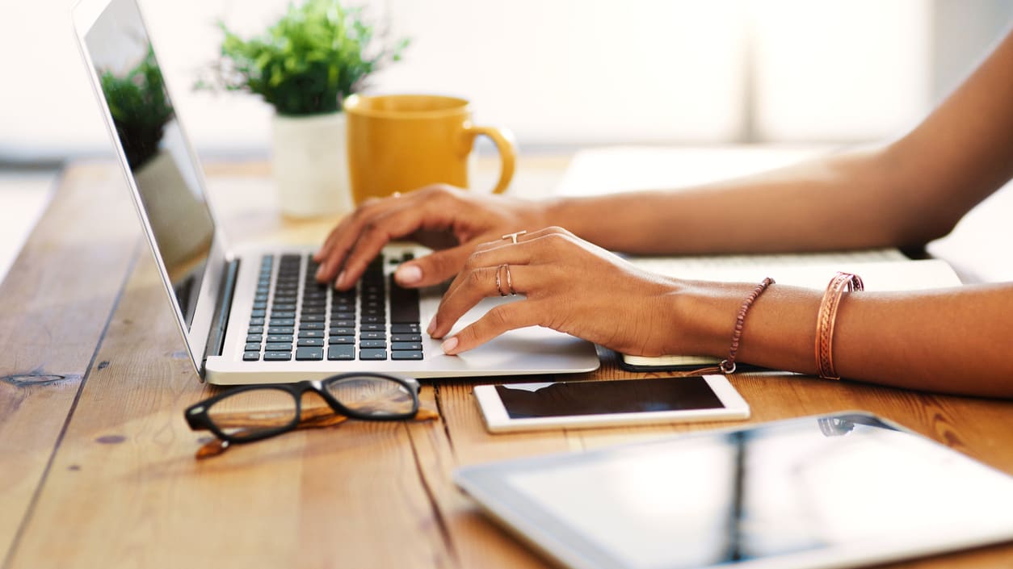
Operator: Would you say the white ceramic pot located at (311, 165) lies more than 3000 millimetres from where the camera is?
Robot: no
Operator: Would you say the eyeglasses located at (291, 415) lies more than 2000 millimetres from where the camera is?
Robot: no
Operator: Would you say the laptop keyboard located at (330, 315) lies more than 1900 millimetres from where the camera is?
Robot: no
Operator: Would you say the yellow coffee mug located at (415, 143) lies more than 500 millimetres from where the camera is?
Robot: yes
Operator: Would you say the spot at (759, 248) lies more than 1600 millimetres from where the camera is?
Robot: no
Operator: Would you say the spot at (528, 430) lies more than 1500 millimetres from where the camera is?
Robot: no
